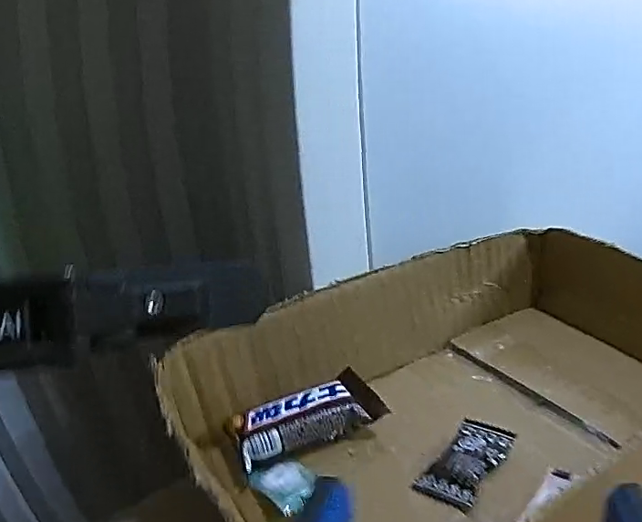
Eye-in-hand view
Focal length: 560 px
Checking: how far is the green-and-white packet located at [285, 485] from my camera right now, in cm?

23.3 centimetres

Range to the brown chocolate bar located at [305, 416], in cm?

25.8 centimetres

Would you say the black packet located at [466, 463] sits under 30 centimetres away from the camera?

yes

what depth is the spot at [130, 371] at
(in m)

0.405 metres

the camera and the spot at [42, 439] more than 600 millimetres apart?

no

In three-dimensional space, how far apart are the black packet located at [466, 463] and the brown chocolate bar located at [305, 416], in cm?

7.8 centimetres

